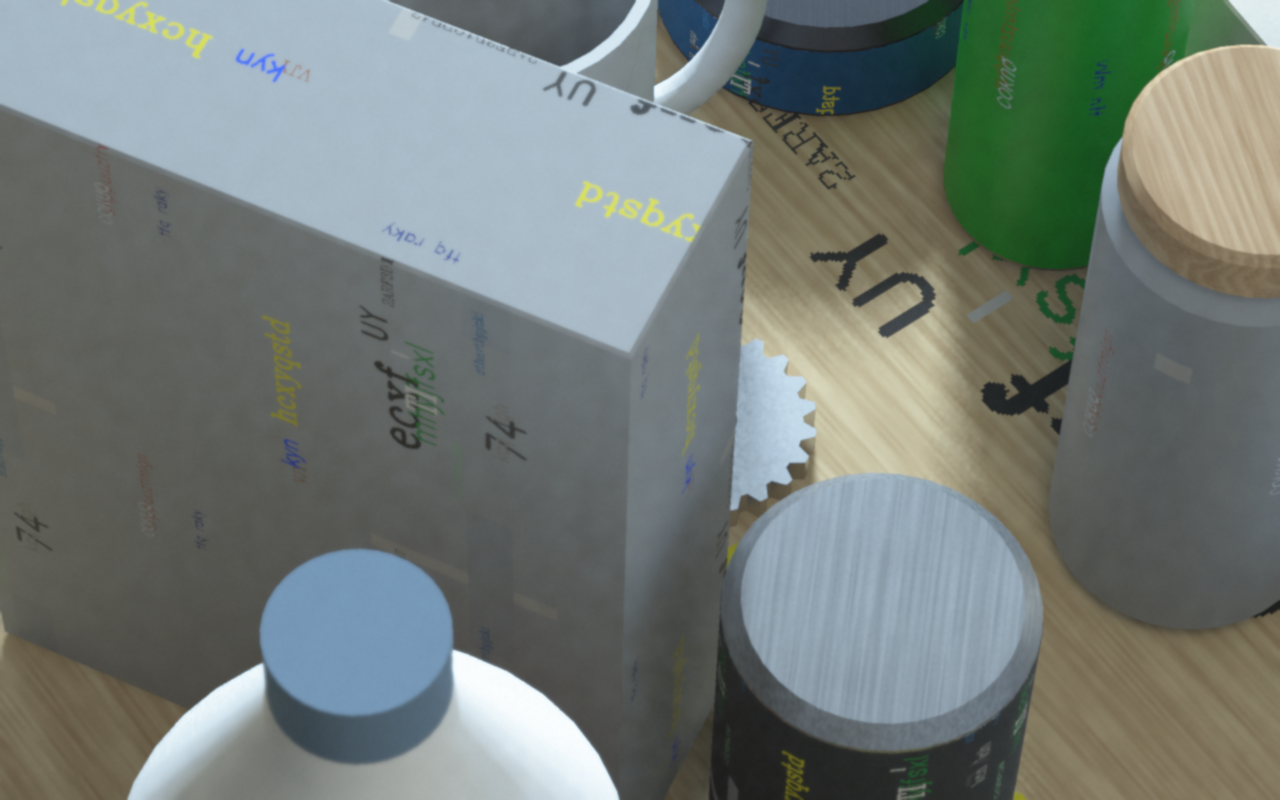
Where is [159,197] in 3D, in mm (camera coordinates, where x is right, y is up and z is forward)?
(-92, 39, 907)

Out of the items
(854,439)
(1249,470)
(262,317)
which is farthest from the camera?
(854,439)

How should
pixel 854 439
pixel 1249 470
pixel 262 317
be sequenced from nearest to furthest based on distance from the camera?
pixel 262 317
pixel 1249 470
pixel 854 439

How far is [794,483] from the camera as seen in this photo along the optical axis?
111.9 centimetres

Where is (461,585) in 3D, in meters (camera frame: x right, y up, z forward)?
(-0.037, -0.038, 0.977)

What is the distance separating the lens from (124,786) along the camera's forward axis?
1.072 metres

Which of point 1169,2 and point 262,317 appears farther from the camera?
point 1169,2

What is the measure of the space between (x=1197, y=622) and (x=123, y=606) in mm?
247

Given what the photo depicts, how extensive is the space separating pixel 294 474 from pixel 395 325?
7.5 cm

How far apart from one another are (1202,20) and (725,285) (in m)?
0.253

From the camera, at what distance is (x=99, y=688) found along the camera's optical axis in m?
1.085

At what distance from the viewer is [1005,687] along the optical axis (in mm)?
952

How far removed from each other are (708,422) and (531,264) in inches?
3.46

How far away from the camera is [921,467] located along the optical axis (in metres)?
1.122

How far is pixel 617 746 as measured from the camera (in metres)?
1.003

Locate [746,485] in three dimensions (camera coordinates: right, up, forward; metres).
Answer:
(0.025, -0.020, 1.109)

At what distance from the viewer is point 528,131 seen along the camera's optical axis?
905mm

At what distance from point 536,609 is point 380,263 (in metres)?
0.110

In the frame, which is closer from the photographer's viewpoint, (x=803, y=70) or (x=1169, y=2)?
(x=1169, y=2)

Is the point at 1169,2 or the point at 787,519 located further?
the point at 1169,2

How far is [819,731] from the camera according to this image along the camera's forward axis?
3.106 ft

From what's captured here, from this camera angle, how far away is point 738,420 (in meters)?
1.119

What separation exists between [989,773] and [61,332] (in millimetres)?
211
